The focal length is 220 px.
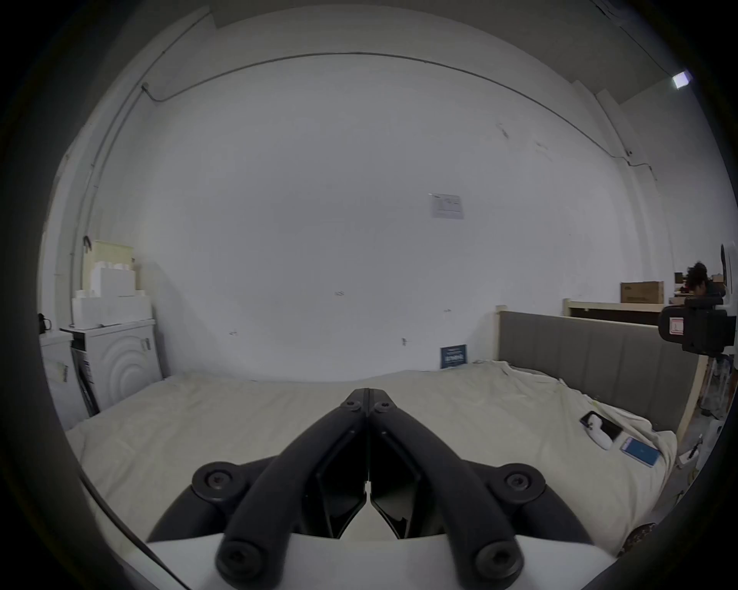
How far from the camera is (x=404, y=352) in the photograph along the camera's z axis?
3.866ft

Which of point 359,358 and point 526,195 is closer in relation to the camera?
point 359,358

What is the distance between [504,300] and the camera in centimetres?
124.3

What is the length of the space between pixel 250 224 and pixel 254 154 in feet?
1.654

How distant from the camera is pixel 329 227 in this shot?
114.2 cm

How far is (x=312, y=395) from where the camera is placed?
90.2cm

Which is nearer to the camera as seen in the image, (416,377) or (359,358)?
(416,377)

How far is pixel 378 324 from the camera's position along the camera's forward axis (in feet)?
3.826

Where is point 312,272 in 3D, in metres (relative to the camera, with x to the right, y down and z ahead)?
(-0.306, -0.124, 1.134)

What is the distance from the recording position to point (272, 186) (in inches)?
43.56

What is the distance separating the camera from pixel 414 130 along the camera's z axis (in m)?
1.182

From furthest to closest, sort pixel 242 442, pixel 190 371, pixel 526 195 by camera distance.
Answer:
1. pixel 526 195
2. pixel 190 371
3. pixel 242 442

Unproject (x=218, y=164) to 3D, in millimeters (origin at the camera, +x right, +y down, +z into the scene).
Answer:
(-1017, -889, 1062)

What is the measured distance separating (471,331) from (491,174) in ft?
3.647

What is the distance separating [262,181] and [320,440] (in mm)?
1420

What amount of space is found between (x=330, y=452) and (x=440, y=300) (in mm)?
1213

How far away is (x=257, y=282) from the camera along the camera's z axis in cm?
110.4

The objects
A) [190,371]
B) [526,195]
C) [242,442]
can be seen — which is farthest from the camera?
[526,195]

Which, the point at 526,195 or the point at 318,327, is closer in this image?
the point at 318,327

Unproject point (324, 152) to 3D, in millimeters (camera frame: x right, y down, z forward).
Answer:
(-275, -878, 1133)

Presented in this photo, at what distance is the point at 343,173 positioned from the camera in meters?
1.146

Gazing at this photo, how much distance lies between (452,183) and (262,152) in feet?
4.066

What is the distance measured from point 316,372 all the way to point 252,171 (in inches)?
50.38
